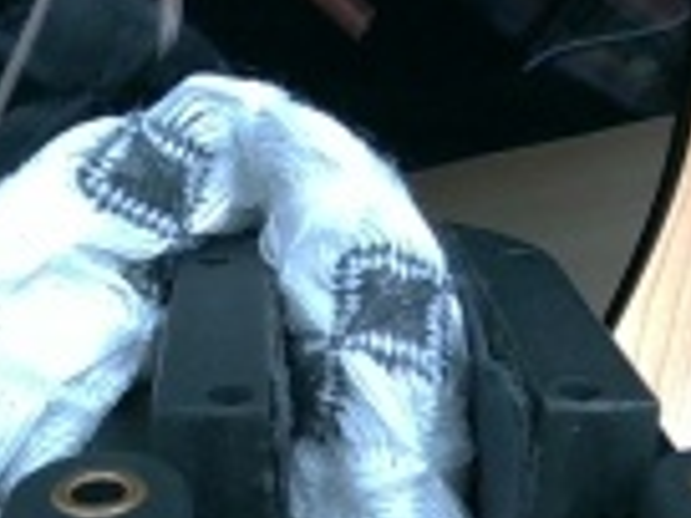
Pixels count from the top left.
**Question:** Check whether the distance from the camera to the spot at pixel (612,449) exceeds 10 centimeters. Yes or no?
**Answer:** no

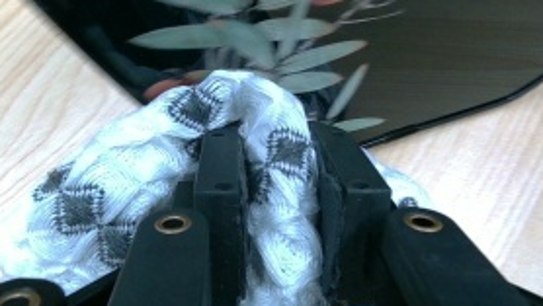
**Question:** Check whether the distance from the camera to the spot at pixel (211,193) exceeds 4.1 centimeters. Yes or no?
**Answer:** yes

